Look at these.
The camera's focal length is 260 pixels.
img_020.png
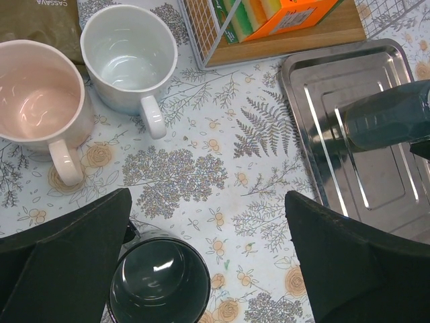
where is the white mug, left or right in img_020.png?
left
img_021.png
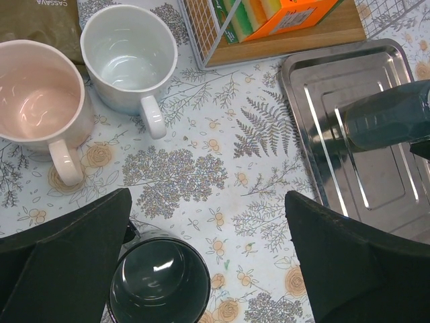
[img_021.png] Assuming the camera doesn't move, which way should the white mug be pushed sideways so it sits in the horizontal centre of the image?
right
